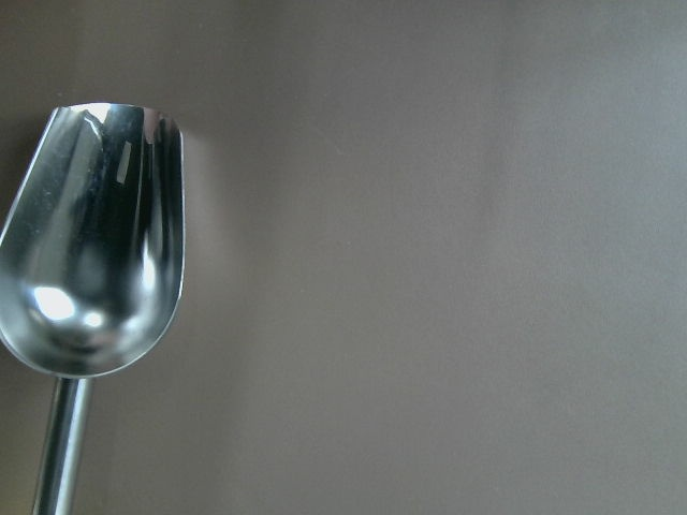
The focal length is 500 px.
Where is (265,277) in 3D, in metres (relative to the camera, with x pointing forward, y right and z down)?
(0.298, -0.048, 0.013)

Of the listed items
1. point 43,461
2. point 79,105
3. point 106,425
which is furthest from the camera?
point 106,425

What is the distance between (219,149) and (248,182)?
25mm

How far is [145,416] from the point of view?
1.002ft

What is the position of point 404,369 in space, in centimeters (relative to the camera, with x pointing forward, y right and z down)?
(30.7, 3.7, 7.0)

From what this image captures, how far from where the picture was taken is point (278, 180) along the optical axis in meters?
0.293

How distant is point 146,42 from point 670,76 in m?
0.306

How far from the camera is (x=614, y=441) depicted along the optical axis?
1.037ft

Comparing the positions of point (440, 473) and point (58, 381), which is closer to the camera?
point (58, 381)

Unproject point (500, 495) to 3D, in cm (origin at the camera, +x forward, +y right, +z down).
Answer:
(31.7, 10.0, 15.3)

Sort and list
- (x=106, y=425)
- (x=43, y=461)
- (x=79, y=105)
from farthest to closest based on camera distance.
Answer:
(x=106, y=425)
(x=79, y=105)
(x=43, y=461)

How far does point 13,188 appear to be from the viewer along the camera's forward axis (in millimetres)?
288

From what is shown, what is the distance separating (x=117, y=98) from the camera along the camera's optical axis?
0.285 meters

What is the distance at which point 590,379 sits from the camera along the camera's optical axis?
311 millimetres

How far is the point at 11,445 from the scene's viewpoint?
0.304 meters

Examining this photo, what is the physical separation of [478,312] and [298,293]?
0.110 meters

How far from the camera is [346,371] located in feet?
1.004

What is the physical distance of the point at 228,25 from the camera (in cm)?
28.3

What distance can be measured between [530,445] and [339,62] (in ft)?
0.864

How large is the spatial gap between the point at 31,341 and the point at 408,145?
9.08 inches

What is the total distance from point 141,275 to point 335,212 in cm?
11.5
